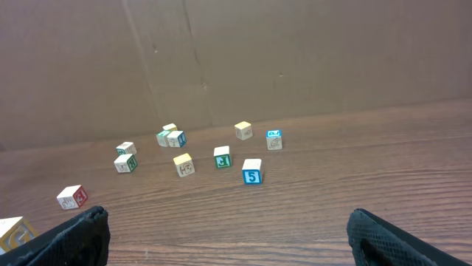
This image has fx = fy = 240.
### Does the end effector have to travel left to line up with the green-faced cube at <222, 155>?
Yes

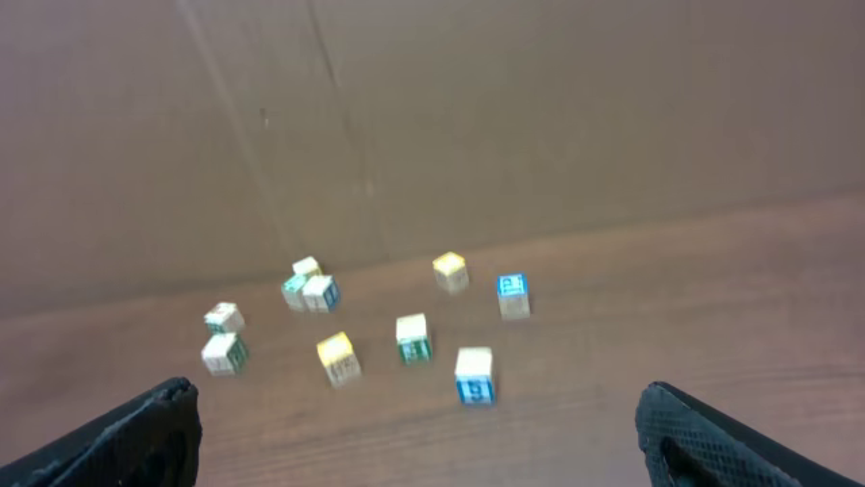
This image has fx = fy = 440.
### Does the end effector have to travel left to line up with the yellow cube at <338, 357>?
Yes

